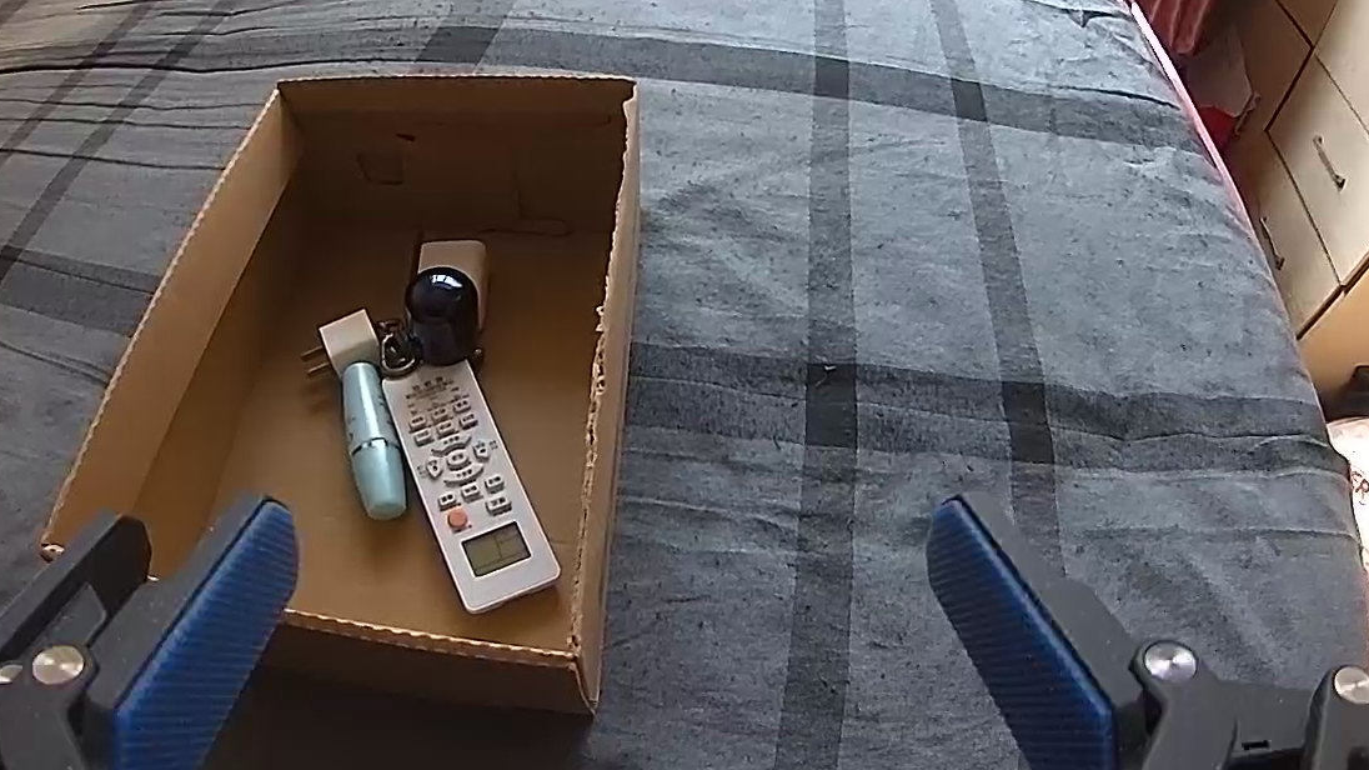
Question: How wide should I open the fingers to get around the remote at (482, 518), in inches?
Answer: 1.8 in

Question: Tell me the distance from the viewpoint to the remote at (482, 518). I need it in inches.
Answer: 13.5 in

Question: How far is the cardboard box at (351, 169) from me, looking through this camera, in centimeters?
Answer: 46.2 cm

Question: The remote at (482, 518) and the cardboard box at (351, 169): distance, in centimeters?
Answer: 23.9 cm

